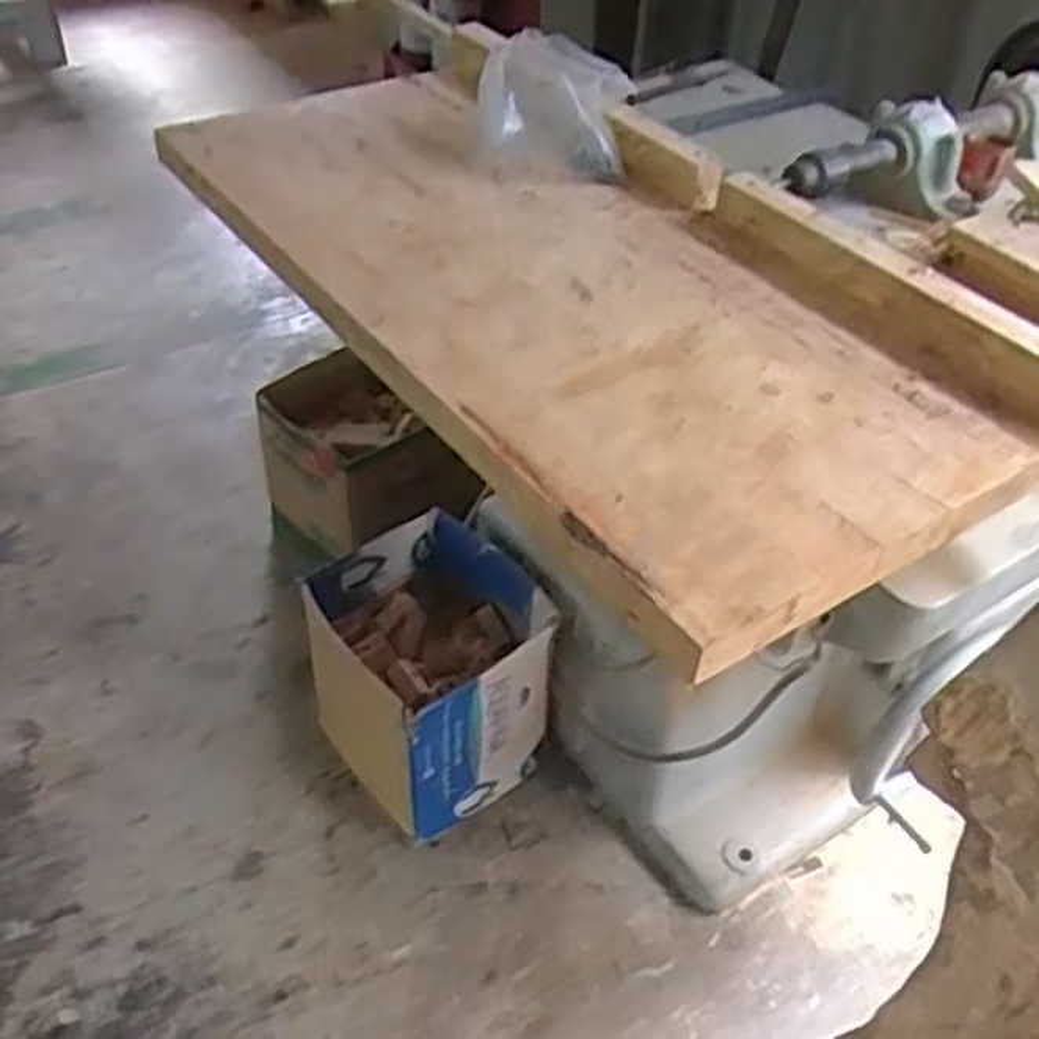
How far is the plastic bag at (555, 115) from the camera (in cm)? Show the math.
Opposite edges: (477, 88), (634, 88)
True span ~ 17.6 cm
Span in the image = 634 - 477 = 157 px
Focal length ~ 1090 px
Depth = focal length * true span / span in the image = 1090 * 17.6 / 157 = 122.2 cm
